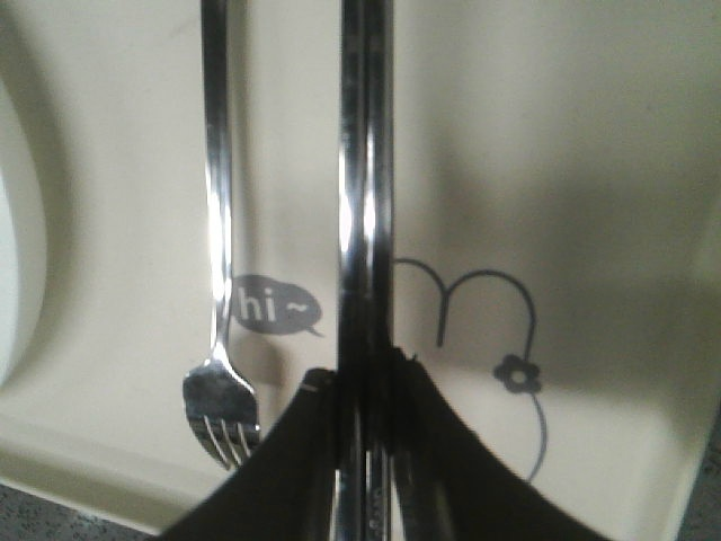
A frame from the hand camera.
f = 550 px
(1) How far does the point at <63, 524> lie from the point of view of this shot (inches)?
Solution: 9 in, roughly.
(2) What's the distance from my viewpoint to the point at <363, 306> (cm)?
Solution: Its depth is about 11 cm.
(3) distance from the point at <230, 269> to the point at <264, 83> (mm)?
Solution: My estimate is 53 mm.
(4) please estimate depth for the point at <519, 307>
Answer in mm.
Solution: 140 mm.
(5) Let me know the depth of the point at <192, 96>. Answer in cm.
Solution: Estimated at 15 cm.
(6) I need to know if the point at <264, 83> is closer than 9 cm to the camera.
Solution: no
